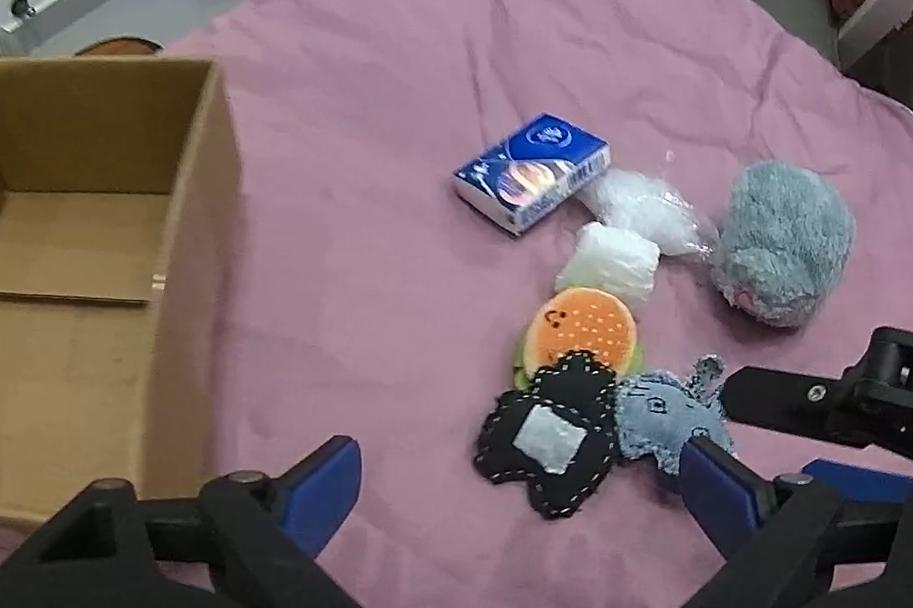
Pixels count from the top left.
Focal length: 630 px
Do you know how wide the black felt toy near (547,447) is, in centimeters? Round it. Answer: 5 centimeters
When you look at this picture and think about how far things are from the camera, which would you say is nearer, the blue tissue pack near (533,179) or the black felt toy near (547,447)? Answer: the black felt toy
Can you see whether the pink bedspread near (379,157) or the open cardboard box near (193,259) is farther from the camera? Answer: the pink bedspread
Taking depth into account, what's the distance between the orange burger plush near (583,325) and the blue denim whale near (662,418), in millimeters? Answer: 54 millimeters
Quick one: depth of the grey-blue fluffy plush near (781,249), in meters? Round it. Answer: 0.28 meters
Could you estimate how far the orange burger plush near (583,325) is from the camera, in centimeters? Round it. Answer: 27 centimeters
